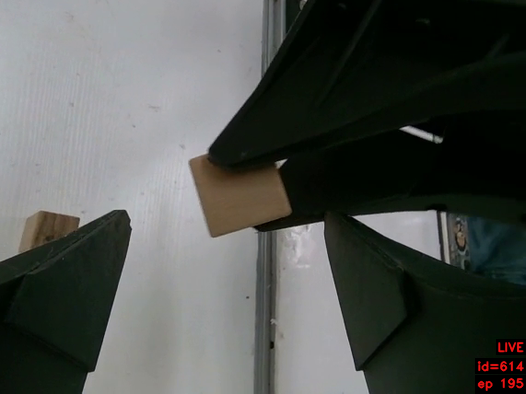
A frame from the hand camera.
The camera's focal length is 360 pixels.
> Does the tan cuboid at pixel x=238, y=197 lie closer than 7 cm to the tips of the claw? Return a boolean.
True
